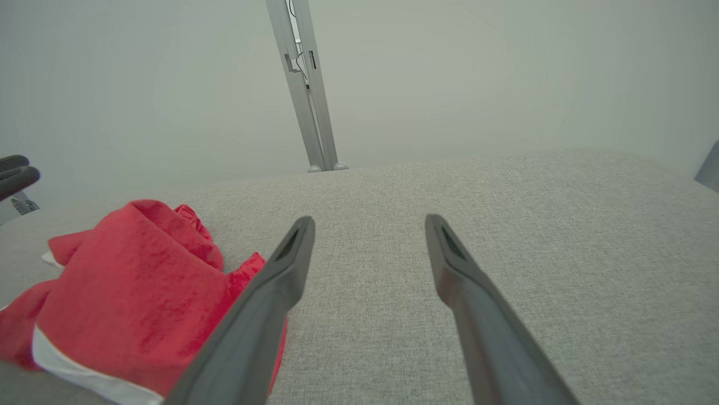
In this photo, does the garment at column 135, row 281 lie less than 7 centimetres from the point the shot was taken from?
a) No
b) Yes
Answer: a
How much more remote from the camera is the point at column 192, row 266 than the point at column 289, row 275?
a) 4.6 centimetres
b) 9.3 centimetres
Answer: b
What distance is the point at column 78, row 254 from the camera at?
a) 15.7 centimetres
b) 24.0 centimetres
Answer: a
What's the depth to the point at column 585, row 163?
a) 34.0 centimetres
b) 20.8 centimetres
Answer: a
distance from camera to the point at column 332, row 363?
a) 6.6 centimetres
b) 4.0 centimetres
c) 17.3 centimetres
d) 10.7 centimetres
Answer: c
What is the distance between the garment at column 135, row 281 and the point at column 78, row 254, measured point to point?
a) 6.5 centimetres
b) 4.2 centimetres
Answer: b
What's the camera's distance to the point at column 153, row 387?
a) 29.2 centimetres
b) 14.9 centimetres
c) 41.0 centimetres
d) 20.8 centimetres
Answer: b
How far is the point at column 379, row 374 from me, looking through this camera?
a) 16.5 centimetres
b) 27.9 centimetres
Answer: a
